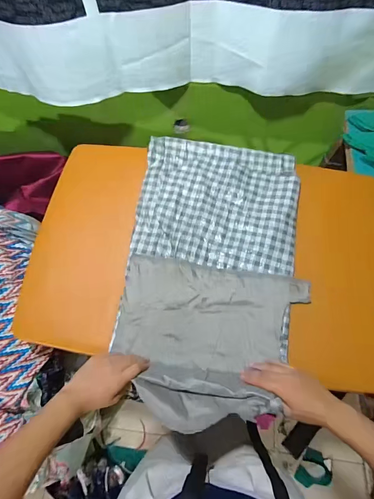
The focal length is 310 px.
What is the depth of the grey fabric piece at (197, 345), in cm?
54.3
